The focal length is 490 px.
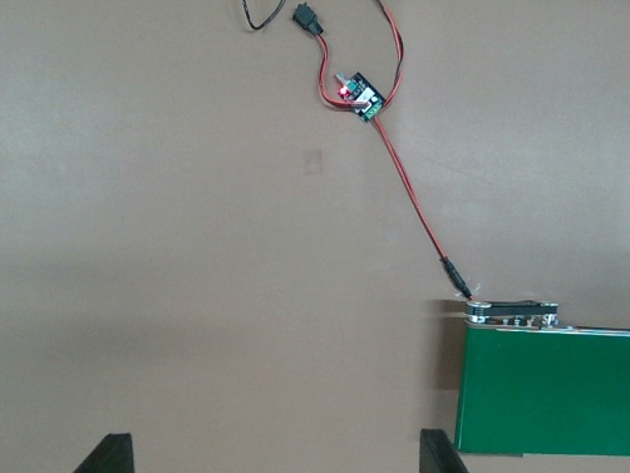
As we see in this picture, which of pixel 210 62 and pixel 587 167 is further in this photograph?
pixel 587 167

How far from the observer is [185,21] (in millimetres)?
566

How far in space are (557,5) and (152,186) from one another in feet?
1.737

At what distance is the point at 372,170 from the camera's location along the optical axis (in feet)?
1.948

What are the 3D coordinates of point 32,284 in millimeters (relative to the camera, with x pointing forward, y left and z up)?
(577, 341, -58)

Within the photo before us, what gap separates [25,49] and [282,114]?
301 millimetres

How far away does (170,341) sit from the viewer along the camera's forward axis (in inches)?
23.38

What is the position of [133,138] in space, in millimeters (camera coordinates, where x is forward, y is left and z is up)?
(572, 213, 115)

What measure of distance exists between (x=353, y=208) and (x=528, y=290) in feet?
0.818

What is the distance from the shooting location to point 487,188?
604 millimetres

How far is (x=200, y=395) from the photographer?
1.974 ft

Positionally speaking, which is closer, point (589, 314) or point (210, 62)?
point (210, 62)

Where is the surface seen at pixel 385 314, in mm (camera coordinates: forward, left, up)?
(609, -89, -98)

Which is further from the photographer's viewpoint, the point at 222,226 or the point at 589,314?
the point at 589,314

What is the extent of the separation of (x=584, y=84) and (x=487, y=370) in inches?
14.45

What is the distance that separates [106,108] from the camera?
56.8cm

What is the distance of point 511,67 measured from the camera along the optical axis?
59.4cm

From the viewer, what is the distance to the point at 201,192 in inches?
22.93

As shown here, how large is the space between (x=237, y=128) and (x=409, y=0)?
0.251m

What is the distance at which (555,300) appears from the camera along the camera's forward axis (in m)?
0.621

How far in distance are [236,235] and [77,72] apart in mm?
261
